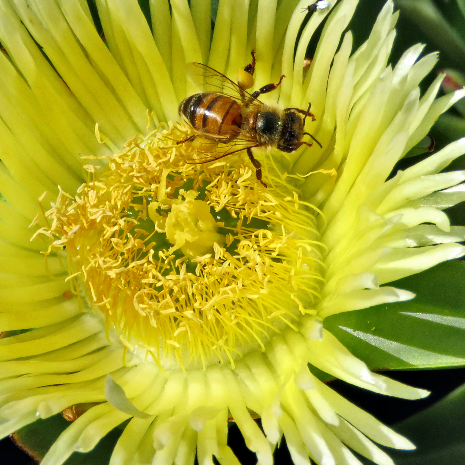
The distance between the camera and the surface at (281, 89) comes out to 4.4 in.
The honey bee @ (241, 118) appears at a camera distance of 4.3 in.
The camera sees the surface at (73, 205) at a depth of 4.5 in.
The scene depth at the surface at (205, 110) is 4.3 in.
